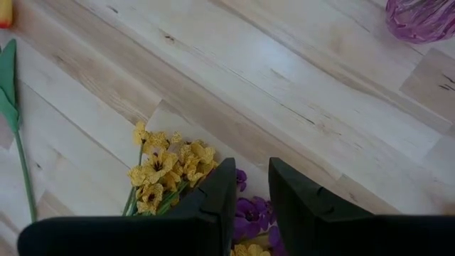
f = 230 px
- the 3d offset from hand to the orange tulip in hand frame
[A] 11.0in right / 3.3in up / 8.2in forward [B] 11.0in right / 3.3in down / 8.2in forward [C] 11.0in left / 3.3in down / 8.2in forward [D] 11.0in left / 3.3in up / 8.2in forward
- D
- Robot, how far are your fingertips from the green leaf at (x=8, y=53)?
[A] 22.8in [B] 14.1in
- B
